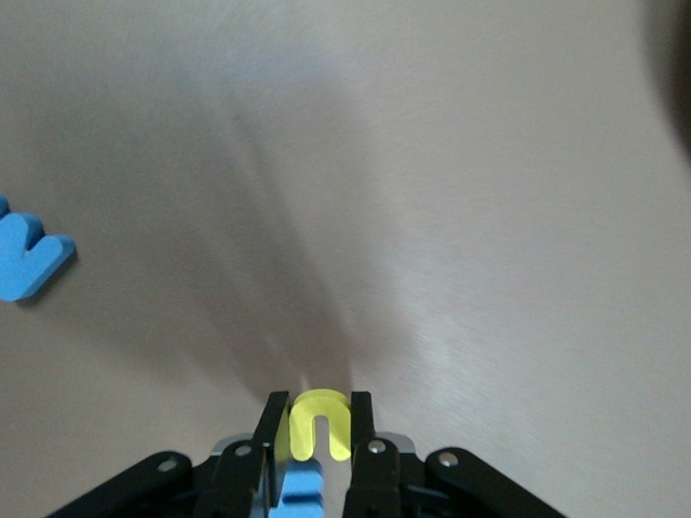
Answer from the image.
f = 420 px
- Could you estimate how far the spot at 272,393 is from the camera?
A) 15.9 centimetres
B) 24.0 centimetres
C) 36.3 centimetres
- A
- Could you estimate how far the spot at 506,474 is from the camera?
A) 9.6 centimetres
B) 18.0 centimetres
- B
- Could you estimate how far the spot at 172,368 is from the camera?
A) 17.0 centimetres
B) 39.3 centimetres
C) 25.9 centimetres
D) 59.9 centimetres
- A
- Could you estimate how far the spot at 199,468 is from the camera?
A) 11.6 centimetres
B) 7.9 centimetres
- A
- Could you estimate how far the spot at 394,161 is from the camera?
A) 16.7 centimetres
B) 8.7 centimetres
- A
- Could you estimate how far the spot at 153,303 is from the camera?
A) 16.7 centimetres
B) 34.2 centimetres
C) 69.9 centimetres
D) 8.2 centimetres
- A
